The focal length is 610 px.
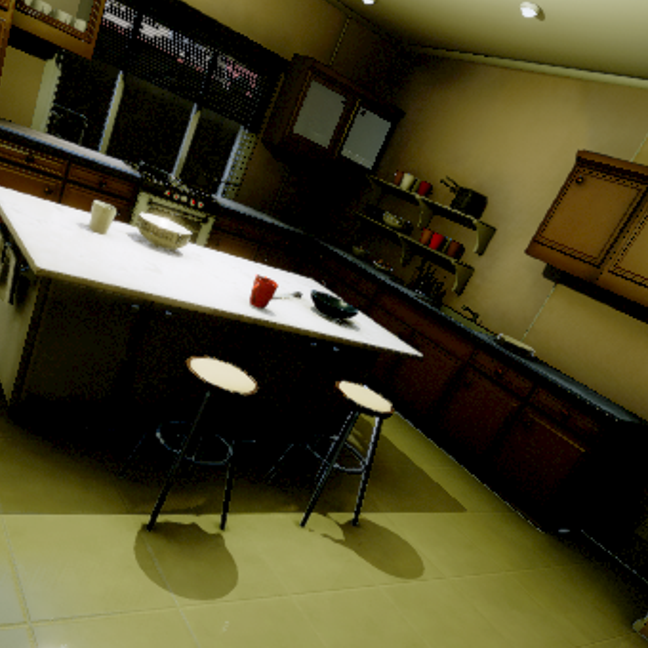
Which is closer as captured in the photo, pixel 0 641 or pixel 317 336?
pixel 0 641

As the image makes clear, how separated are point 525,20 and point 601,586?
372cm

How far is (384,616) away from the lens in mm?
2387

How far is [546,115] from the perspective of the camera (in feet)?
17.7

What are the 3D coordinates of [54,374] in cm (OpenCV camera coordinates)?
(-114, 22, 245)

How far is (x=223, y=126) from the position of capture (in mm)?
10236

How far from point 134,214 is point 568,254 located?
3.30m

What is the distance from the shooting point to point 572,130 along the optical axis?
5.18m

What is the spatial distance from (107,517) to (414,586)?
1.43 metres

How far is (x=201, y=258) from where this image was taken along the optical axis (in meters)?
3.36

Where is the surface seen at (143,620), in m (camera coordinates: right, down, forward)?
(-0.58, 0.96, 1.79)

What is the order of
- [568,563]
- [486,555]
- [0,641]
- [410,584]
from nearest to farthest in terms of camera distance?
[0,641]
[410,584]
[486,555]
[568,563]

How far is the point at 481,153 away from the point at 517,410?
2492 mm

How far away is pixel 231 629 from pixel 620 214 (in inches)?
145

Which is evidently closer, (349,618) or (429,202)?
(349,618)

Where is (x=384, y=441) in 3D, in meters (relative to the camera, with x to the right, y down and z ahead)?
(0.41, 0.85, 4.31)

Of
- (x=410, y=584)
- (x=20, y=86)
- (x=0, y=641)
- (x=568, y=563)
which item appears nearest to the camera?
(x=0, y=641)

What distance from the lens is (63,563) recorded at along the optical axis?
1.87 meters

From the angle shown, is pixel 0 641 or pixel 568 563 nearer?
pixel 0 641

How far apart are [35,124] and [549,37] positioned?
12.9 feet

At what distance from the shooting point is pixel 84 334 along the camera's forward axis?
2466mm

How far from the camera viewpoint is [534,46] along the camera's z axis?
515cm

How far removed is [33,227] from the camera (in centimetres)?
250
